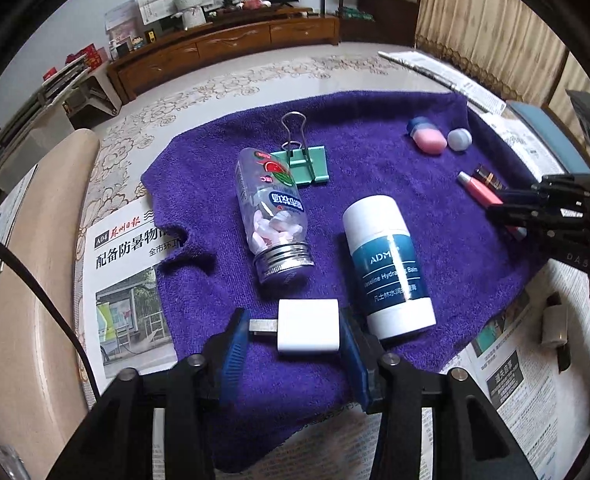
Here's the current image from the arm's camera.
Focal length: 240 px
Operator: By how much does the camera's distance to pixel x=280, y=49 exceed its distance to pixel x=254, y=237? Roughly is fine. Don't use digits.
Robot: One hundred thirty-five centimetres.
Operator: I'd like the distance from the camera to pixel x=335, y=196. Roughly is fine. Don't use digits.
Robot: Seventeen centimetres.
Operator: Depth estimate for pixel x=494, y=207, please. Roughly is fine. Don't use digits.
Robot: Fifteen centimetres.
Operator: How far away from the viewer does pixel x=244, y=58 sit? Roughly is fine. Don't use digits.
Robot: One hundred forty centimetres.
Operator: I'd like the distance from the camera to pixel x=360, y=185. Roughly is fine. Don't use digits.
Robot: Seventeen centimetres.
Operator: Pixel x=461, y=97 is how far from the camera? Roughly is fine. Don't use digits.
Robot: Twenty centimetres.
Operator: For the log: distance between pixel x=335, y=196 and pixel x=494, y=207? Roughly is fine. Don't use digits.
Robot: Fifteen centimetres.
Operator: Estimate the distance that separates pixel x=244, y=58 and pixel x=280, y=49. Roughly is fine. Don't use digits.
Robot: Thirty-one centimetres.
